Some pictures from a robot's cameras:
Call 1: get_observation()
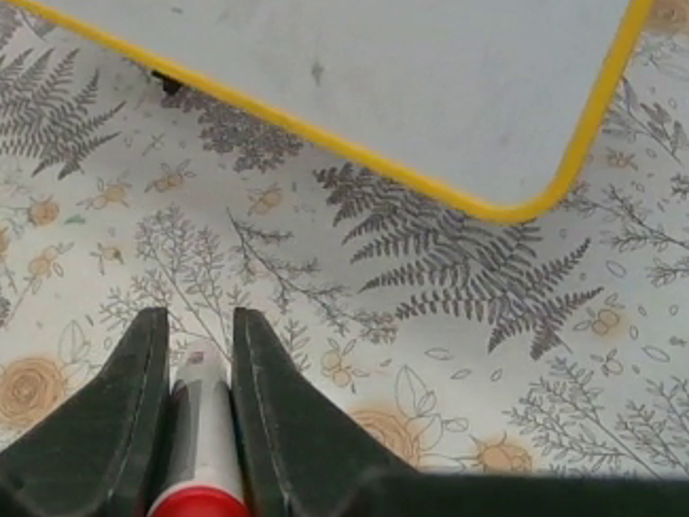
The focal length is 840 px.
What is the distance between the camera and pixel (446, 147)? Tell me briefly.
Its depth is about 293 mm.
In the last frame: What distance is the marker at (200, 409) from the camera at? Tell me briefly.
Somewhere near 108 mm.
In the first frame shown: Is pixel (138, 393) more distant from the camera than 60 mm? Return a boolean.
True
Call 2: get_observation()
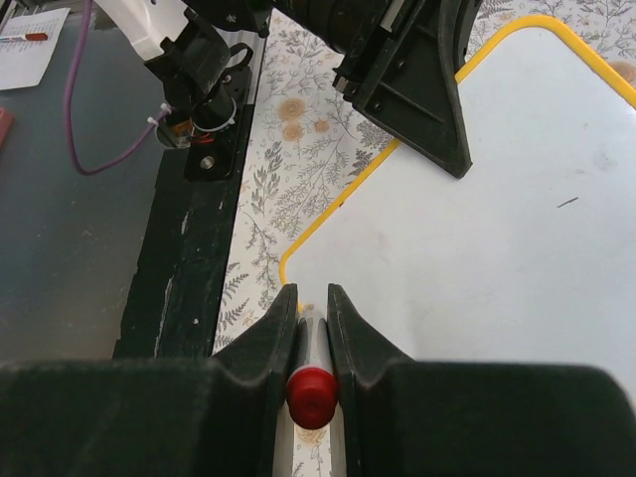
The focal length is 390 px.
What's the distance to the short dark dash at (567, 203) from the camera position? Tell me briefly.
Depth: 219 mm.
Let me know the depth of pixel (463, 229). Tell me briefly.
Its depth is about 255 mm.
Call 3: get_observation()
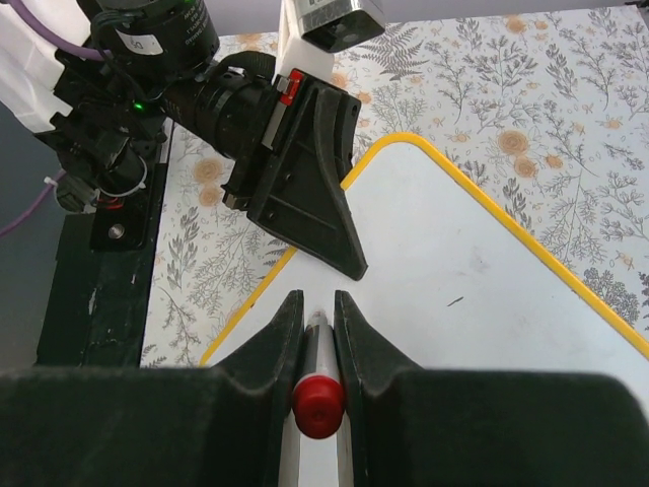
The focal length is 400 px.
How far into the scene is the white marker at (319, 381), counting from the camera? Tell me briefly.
The white marker at (319, 381) sits about 79 mm away.
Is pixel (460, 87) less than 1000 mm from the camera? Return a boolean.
True
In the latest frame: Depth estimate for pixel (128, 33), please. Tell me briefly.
Its depth is about 232 mm.
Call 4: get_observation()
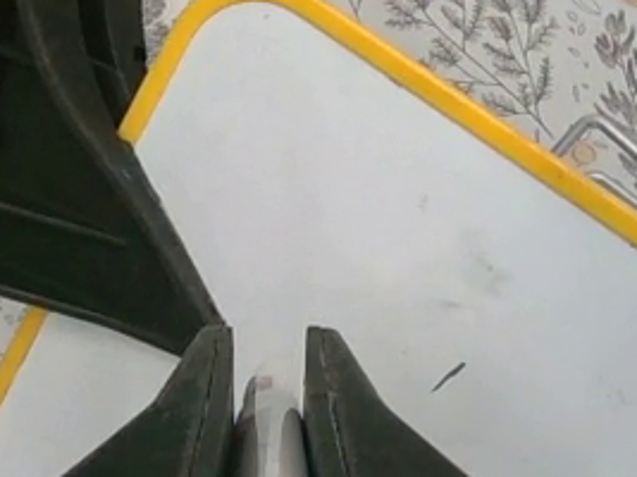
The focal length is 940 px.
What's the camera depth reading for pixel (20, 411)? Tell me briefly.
267 mm.
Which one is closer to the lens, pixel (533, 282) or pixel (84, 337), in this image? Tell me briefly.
Should be pixel (533, 282).
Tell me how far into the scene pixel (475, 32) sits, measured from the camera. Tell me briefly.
About 473 mm from the camera.
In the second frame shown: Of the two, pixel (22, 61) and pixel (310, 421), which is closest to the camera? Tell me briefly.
That's pixel (310, 421).
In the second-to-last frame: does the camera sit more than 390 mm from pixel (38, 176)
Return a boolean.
True
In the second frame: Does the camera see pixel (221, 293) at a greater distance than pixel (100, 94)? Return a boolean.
False
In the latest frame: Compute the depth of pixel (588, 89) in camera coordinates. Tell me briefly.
It's about 456 mm away.
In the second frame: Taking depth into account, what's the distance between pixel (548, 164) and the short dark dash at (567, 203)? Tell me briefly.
About 25 mm apart.
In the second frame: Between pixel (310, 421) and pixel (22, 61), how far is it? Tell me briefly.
Just about 922 mm.
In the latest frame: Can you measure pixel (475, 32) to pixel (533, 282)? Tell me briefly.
About 287 mm apart.
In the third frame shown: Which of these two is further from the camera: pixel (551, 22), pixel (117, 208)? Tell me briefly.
Pixel (551, 22) is deeper.
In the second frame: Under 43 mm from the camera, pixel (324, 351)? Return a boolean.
False
